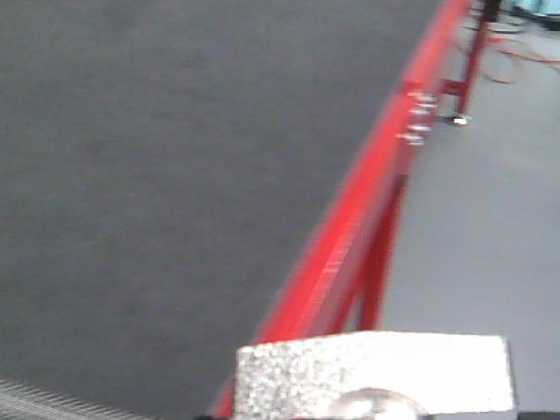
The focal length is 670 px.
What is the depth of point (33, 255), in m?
0.582
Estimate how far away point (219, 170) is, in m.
0.712
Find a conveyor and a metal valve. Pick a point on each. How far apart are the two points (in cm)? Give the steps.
Conveyor: at (168, 147), depth ~ 73.4 cm
Metal valve: at (375, 378), depth ~ 11.1 cm
Gap in the image plane ~ 27.5 cm
Depth gap = 73.4 - 11.1 = 62.3 cm
Total distance = sqrt(gap in the image plane**2 + depth gap**2) = sqrt(27.5**2 + 62.3**2) = 68.1 cm
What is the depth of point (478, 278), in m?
1.733
